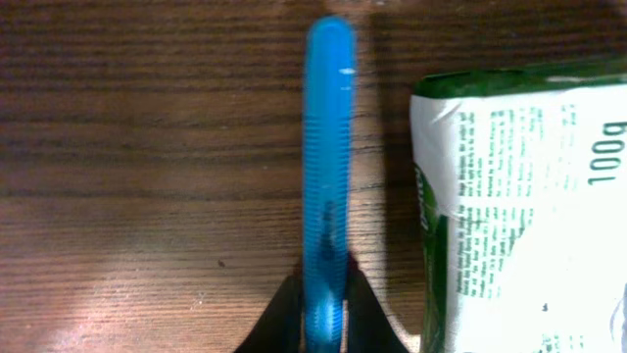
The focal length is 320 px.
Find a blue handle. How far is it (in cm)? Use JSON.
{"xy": [329, 67], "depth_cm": 6.7}
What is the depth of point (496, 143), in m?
0.054
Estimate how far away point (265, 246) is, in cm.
9.2
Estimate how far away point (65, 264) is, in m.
0.094
